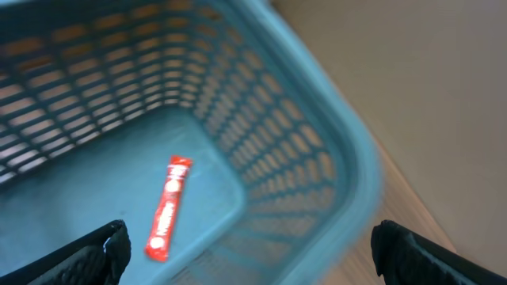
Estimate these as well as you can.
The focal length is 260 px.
Measured along the approach axis, the fingertips are short of the red packet near x=157, y=245 by 0.193 metres.
Pointing the fingers straight at the red packet near x=157, y=245 calls for a shift of 0.139 metres to the left and 0.221 metres down.
Right now, the basket near x=145, y=80 is 0.318 metres from the gripper tips.
